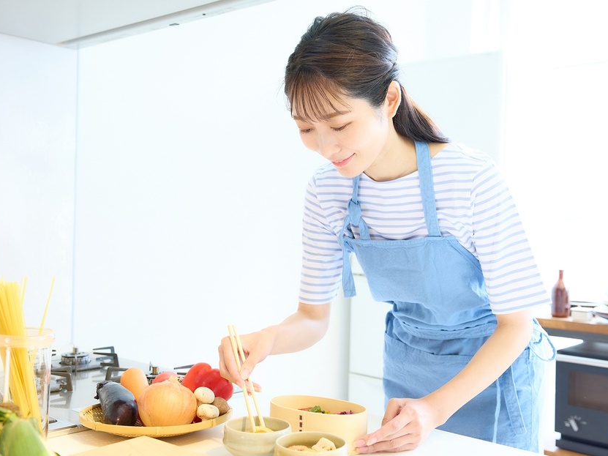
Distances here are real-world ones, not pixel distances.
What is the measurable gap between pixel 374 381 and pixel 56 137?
1.83m

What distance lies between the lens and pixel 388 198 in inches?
49.2

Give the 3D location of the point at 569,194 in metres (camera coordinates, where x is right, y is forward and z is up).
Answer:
(1.24, 3.07, 0.16)

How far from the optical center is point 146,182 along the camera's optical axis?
2149 millimetres

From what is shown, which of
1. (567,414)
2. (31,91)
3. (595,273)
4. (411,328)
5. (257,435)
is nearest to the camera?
(257,435)

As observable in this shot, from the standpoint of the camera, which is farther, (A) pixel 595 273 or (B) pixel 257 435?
(A) pixel 595 273

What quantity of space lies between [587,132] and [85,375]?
2446mm

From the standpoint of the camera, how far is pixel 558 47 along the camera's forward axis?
121 inches

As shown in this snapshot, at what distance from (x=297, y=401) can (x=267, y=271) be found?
1680 mm

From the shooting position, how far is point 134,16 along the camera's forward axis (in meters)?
1.56

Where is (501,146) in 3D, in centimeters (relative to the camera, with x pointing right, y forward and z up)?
(80, 268, 33)

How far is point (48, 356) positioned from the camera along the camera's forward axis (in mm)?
875

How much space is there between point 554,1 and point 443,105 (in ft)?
2.66

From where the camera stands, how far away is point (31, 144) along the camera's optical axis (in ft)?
6.13

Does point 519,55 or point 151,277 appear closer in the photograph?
point 151,277

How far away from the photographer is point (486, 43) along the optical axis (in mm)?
3231

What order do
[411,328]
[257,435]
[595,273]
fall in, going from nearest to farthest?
1. [257,435]
2. [411,328]
3. [595,273]

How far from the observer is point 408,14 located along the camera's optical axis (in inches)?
132

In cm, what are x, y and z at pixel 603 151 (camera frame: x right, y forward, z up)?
(135, 298, 35)

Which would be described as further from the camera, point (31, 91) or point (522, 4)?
point (522, 4)

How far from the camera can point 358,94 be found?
108 cm

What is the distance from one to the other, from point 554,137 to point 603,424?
133 centimetres

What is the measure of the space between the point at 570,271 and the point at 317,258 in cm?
210
